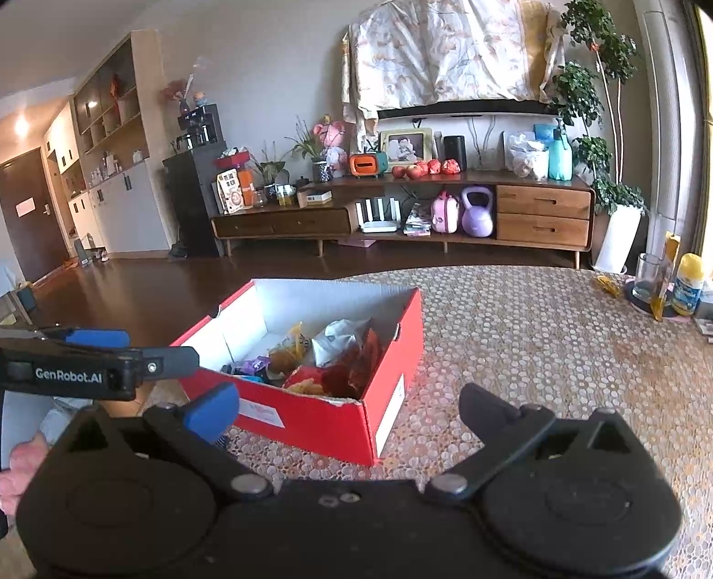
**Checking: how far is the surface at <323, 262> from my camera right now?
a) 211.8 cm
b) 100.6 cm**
a

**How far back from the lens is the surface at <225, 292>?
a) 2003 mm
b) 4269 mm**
a

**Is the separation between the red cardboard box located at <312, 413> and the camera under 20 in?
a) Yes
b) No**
a

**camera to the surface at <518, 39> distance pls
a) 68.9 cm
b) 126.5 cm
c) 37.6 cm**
b

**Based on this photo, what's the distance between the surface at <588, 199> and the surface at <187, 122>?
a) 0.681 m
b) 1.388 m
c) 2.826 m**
c

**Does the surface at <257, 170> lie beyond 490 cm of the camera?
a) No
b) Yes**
a

